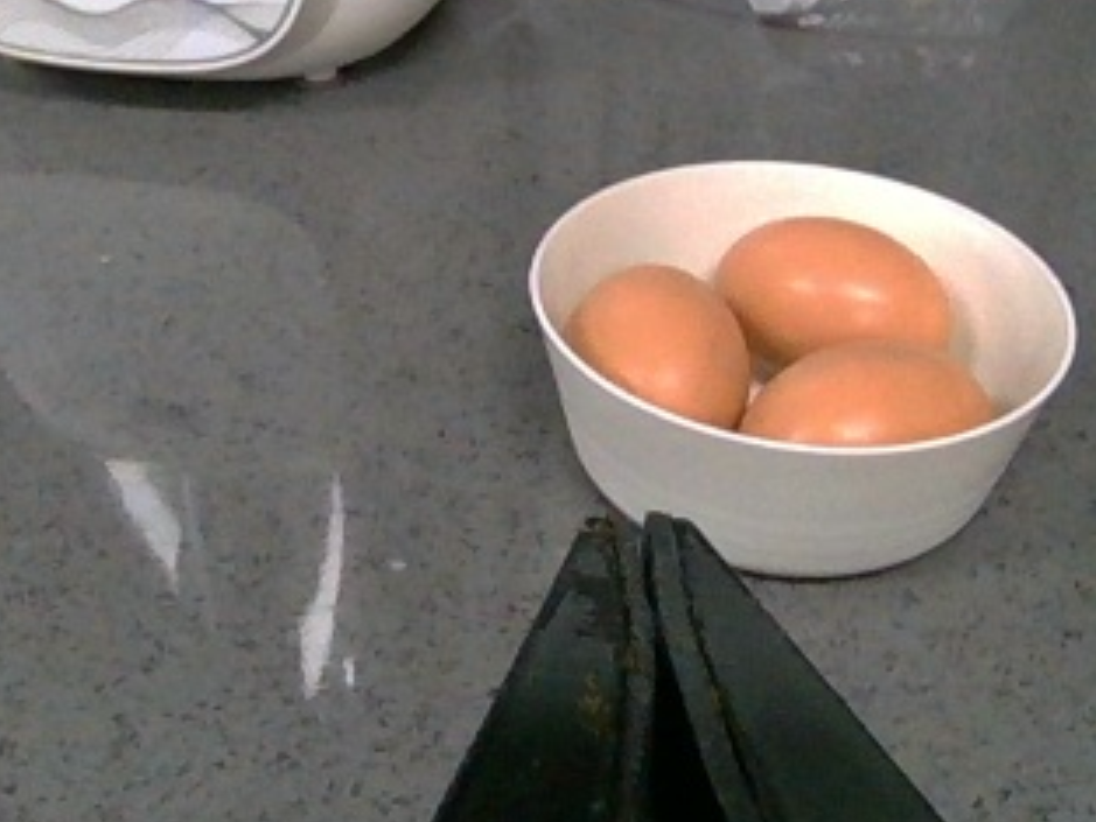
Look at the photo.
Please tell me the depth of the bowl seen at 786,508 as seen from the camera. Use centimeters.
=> Roughly 27.4 centimeters.
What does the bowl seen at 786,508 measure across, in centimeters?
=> Roughly 10.6 centimeters.
